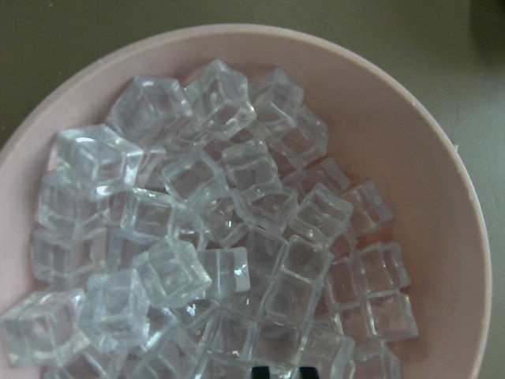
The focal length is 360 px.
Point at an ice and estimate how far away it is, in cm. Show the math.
Pixel: (100, 162)
Opposite edges: (57, 136), (132, 185)
Size in the image = √((132 − 57)² + (185 − 136)²) = 90 px
Real size ≈ 3.4 cm
Depth = focal length × real size / size in the image = 360 × 3.4 / 90 = 13.6 cm
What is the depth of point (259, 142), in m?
0.176
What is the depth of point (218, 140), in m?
0.170
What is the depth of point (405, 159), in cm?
16.8
